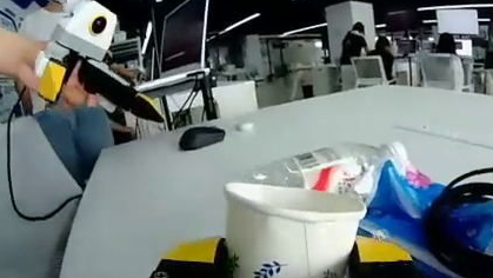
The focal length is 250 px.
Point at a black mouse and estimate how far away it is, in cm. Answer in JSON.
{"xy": [197, 137], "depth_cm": 47.0}
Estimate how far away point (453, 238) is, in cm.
11.8
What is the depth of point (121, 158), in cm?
45.8
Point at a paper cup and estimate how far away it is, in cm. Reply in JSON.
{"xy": [291, 236], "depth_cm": 7.7}
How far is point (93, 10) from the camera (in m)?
0.199
